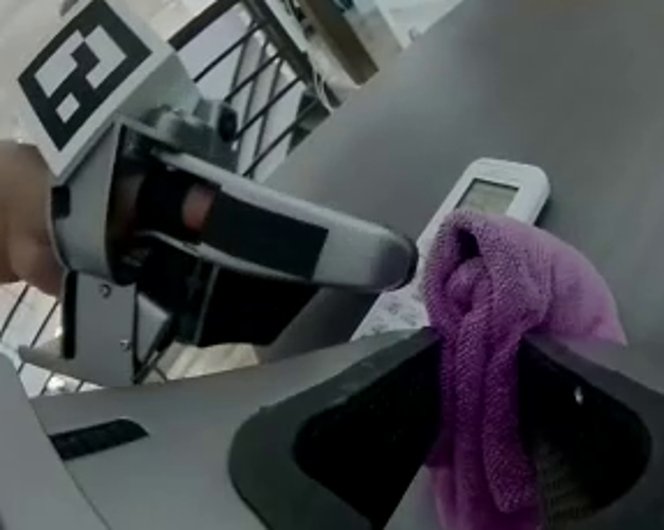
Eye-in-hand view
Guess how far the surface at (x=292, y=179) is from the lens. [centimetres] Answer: 36.2 cm
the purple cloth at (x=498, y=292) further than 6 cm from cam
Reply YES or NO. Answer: YES
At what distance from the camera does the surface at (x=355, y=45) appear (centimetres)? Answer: 182.6 cm
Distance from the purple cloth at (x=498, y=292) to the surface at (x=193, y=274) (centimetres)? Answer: 14.4 cm
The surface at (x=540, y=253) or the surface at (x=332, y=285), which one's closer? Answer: the surface at (x=540, y=253)
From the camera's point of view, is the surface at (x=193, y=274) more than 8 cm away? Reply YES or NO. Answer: YES
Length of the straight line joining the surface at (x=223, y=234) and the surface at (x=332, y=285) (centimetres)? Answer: 4.4 cm
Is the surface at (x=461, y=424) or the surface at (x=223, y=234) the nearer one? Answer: the surface at (x=461, y=424)
